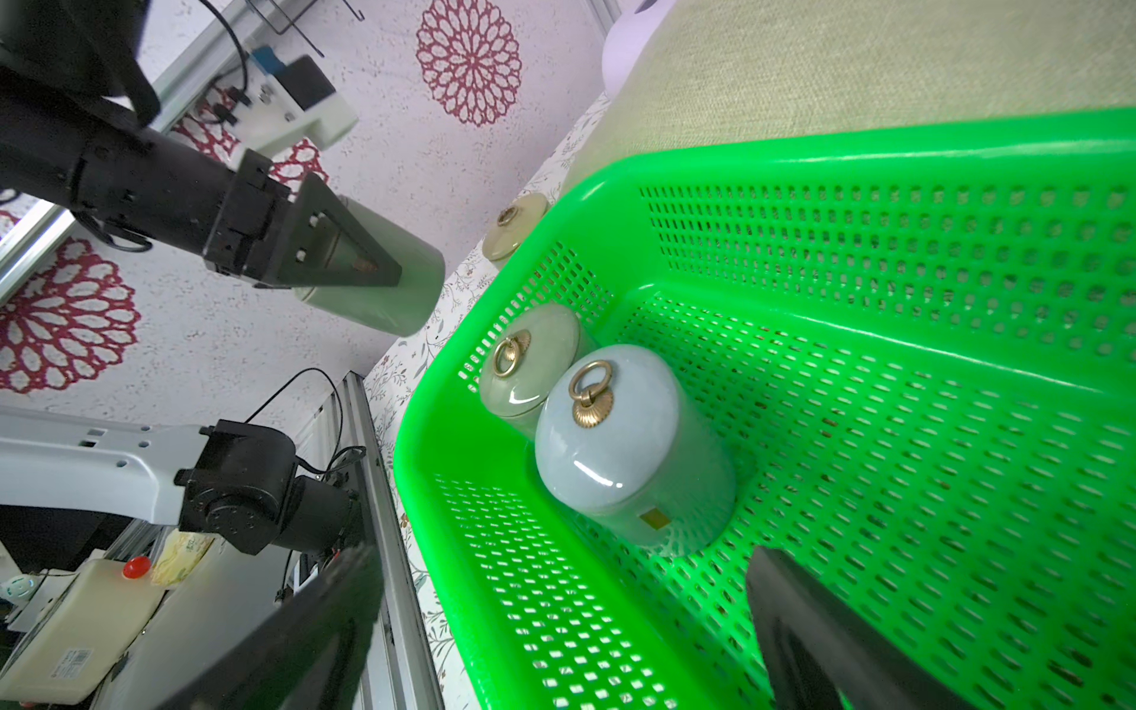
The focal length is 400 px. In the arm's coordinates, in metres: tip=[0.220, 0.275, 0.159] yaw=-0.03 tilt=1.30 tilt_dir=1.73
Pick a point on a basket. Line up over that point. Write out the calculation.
Basket: at (877, 291)
Spot straight below the gripper: (751, 665)
Error right in the picture ≈ 0.117 m
Error up in the picture ≈ 0.133 m
Picture right, in the arm's axes = (cos(yaw), sin(yaw)) = (cos(-0.03), sin(-0.03)) = (1.000, -0.030)
Picture up, in the arm's axes = (-sin(yaw), cos(yaw)) = (0.030, 1.000)
Move = error right × picture right + error up × picture up = 0.117 × (1.000, -0.030) + 0.133 × (0.030, 1.000) = (0.121, 0.129) m
Target = tip + move = (0.220, 0.275) + (0.121, 0.129) = (0.341, 0.404) m
Distance to move = √(0.121² + 0.129²) = 0.177 m
Already lined up (within 0.02 m)? 0.177 ≥ 0.02, so no
